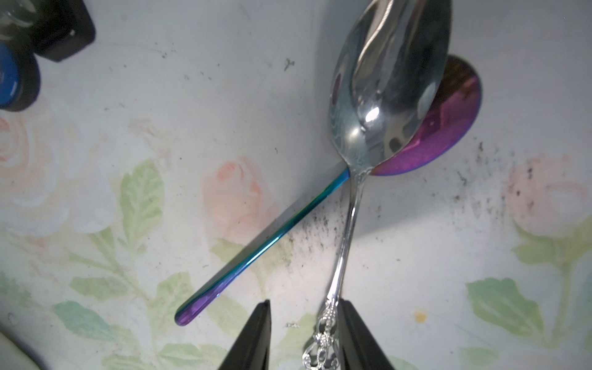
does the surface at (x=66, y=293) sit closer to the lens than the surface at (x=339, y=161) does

No.

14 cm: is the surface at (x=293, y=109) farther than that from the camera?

No.

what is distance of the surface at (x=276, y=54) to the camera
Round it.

10 cm.

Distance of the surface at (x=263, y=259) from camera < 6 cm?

No.

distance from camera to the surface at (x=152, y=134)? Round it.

12 cm.

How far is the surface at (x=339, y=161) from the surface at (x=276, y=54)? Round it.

6 cm.

